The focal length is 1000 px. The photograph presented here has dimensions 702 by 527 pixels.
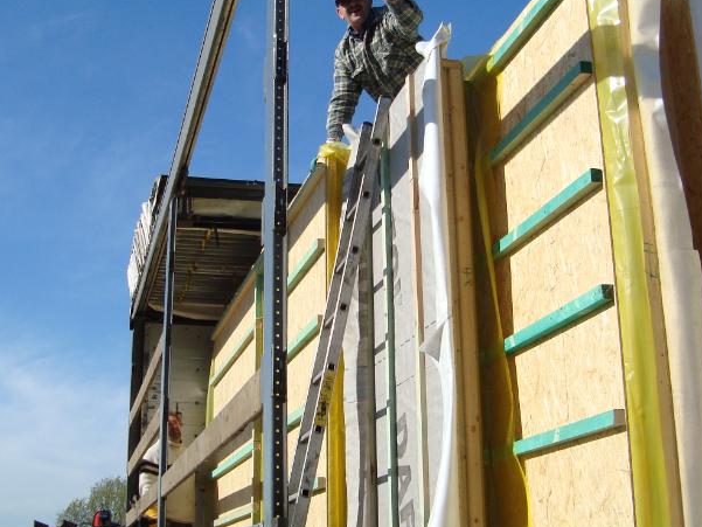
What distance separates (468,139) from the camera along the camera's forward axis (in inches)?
163

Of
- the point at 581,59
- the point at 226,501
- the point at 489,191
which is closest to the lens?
the point at 581,59

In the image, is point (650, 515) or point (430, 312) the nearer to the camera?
point (650, 515)

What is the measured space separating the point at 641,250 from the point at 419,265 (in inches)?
45.1

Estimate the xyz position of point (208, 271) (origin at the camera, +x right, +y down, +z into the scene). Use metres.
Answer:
(-1.32, 0.08, 9.29)

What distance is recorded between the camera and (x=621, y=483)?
2.90m

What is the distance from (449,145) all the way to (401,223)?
0.42m

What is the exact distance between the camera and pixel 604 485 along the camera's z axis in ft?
9.83

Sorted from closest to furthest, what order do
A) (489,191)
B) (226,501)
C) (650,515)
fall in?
1. (650,515)
2. (489,191)
3. (226,501)

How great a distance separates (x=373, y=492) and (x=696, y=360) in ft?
5.89

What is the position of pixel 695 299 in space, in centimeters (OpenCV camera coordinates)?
(100, 10, 291)

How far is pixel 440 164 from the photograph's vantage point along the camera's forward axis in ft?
12.7

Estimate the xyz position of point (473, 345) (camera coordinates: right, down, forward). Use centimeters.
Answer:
(46, 30, 374)

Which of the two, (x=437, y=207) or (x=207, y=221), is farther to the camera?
(x=207, y=221)

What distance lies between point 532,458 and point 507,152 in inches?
45.2

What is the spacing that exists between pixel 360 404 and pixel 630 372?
5.62ft

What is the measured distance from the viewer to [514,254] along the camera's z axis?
3.69 m

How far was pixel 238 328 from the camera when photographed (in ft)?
27.3

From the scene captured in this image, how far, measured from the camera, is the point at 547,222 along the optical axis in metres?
3.45

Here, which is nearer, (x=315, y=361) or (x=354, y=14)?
(x=315, y=361)

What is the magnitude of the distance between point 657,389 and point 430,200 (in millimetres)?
1287

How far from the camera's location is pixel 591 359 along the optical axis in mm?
3134

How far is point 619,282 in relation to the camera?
9.82 ft
